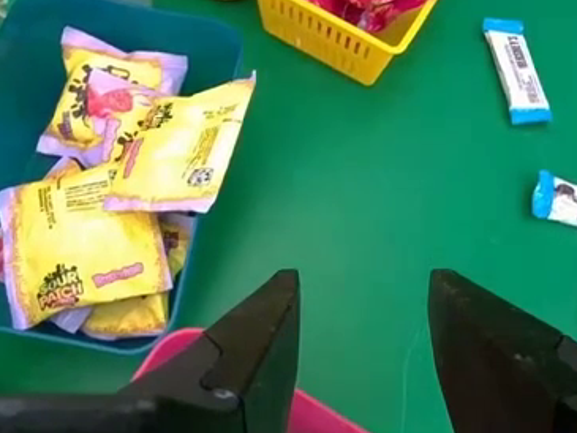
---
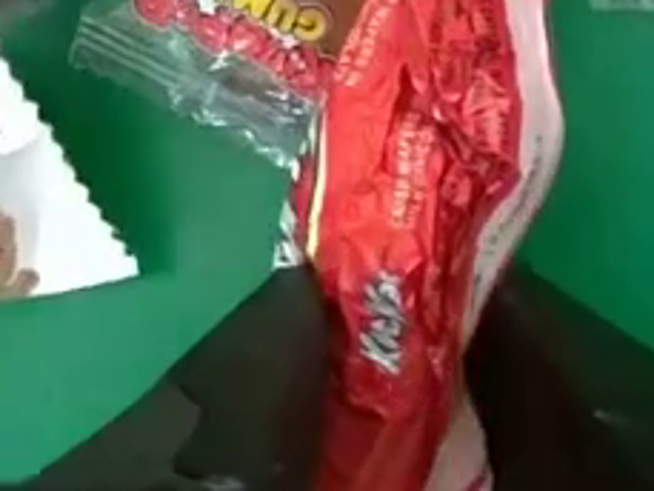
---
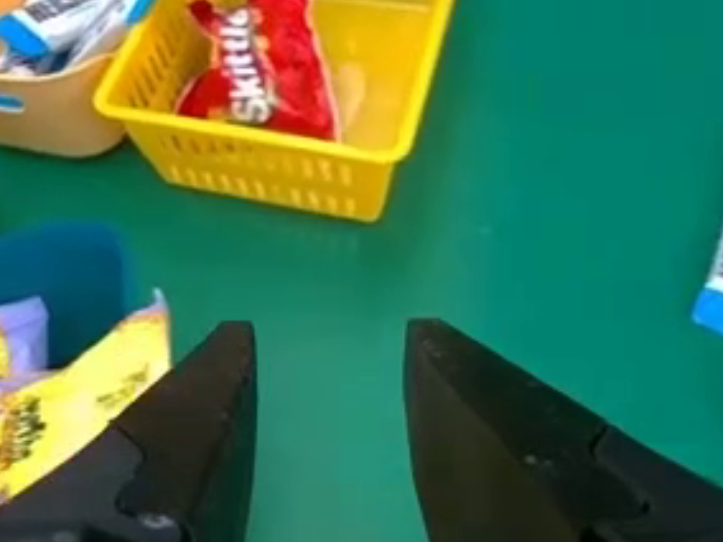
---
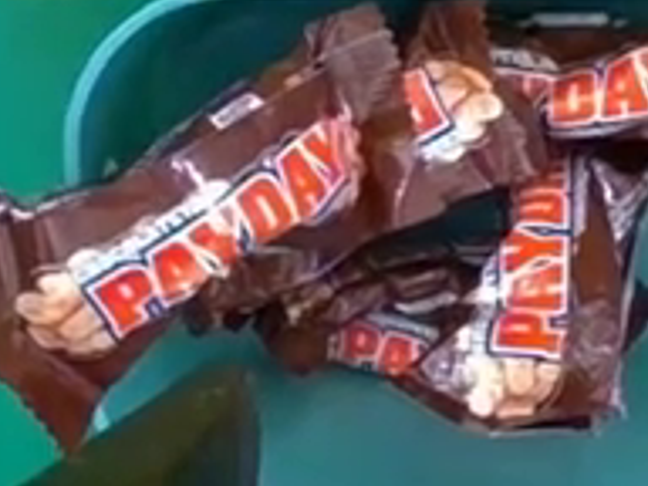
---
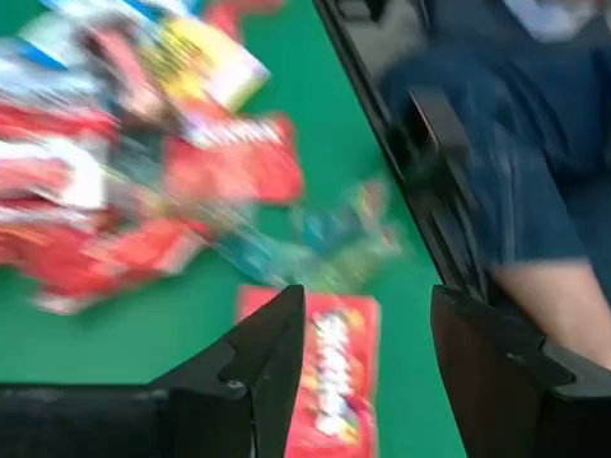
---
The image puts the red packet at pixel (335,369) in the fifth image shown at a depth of 208 millimetres.
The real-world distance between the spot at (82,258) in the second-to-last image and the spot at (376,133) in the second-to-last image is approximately 61 millimetres.
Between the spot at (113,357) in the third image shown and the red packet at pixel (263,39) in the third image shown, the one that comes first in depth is the spot at (113,357) in the third image shown.
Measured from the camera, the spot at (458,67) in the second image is 85 millimetres away.
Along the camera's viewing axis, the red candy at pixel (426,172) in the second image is 86 millimetres out.
